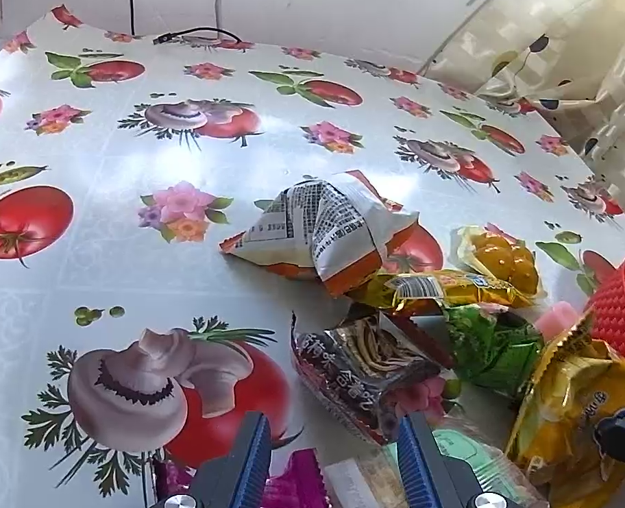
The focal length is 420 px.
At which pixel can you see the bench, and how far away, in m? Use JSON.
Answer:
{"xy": [73, 269], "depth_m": 0.201}

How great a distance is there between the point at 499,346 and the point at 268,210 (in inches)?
5.53

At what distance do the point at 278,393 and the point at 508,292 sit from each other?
157 millimetres

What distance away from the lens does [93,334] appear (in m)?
0.178

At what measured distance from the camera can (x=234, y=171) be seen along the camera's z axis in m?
0.294

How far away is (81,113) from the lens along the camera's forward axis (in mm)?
313

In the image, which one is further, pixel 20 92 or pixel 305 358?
pixel 20 92

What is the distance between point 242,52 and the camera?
496mm

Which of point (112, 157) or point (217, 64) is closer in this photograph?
point (112, 157)

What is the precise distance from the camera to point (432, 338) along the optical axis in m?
0.218

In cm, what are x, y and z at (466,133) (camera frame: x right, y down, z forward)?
(18.6, -15.4, 48.4)

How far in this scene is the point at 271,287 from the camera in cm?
22.6

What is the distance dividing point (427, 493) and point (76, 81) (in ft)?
1.483

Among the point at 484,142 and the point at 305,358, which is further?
the point at 484,142

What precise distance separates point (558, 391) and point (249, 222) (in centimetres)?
19.6

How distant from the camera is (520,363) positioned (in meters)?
0.185

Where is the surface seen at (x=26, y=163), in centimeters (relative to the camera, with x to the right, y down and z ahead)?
(-20.8, -7.4, 25.3)

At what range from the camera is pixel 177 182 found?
0.271 meters
